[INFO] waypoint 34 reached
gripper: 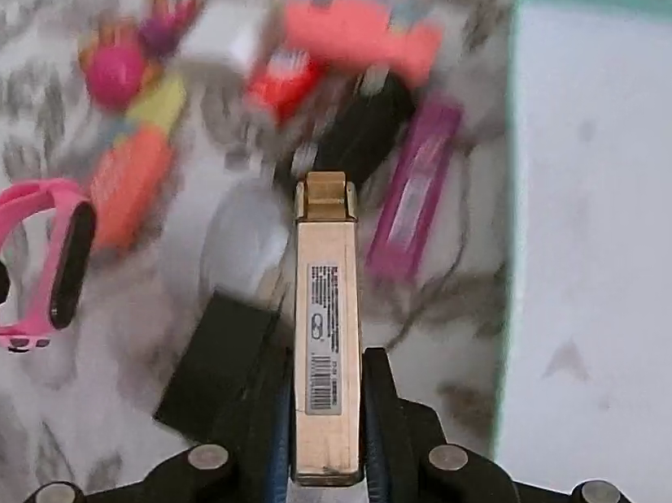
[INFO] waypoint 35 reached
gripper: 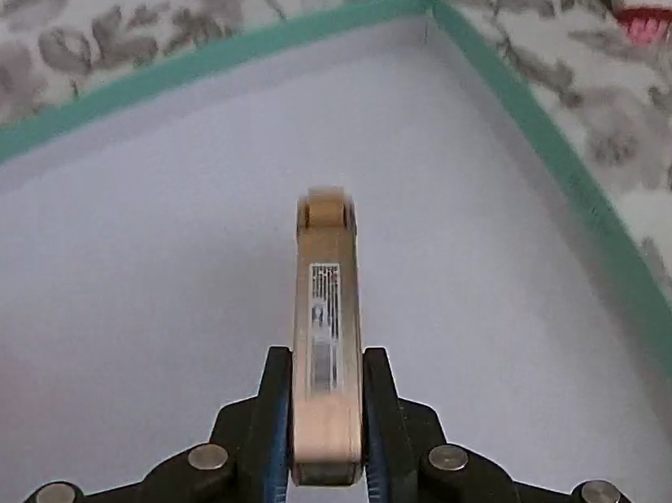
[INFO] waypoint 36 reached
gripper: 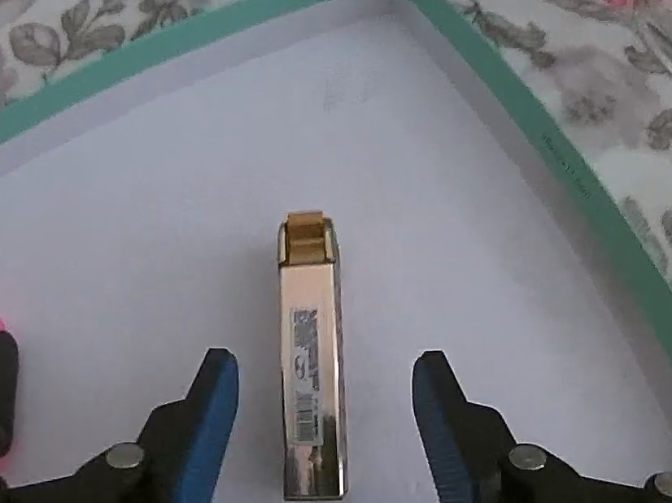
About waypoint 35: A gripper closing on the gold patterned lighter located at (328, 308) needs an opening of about 1.5 cm.
